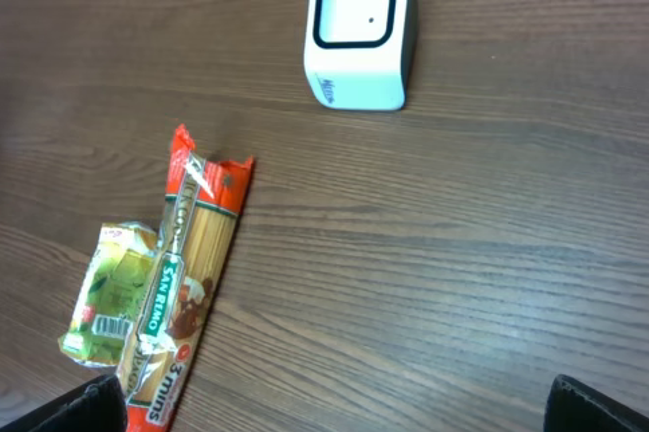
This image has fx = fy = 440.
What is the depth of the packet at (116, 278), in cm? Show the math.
Physical span ≈ 13.4 cm
Edges: (84, 363), (137, 223)
Span in pixels = sqrt((137 - 84)^2 + (363 - 223)^2) = 150 px
Distance from the camera = focal length * physical span / span in pixels = 440 * 13.4 / 150 = 39.3 cm
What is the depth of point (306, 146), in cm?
43.4
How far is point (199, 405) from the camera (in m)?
0.394
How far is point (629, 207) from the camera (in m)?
0.325
